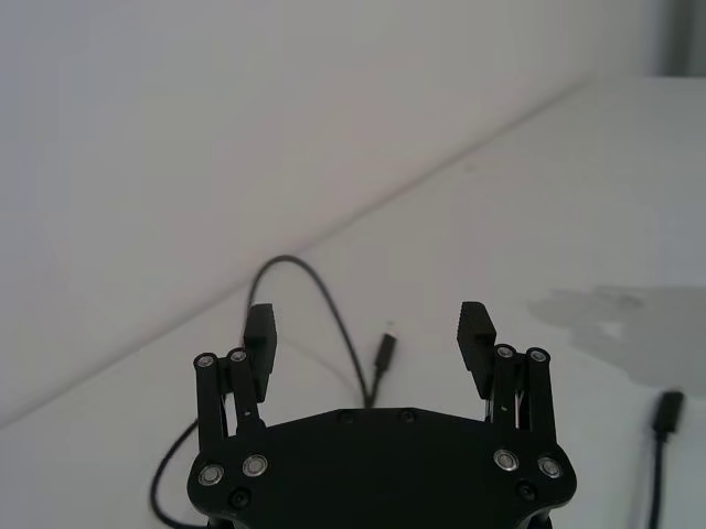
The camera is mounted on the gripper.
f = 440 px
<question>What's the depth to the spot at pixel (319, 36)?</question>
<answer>Around 463 millimetres.</answer>
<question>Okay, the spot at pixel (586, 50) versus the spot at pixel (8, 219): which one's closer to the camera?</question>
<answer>The spot at pixel (8, 219).</answer>
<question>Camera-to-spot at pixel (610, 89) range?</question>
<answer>Around 722 millimetres.</answer>
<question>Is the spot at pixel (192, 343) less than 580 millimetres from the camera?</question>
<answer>Yes.</answer>
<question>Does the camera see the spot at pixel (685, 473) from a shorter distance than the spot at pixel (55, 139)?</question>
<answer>Yes.</answer>
